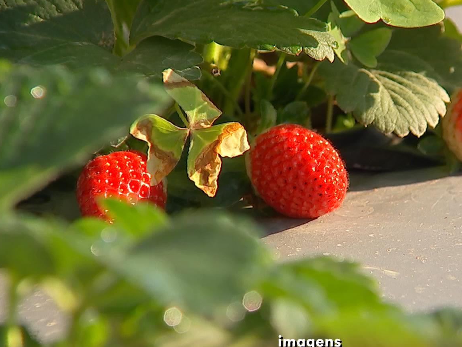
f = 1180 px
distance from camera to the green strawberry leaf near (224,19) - 14.4 inches.
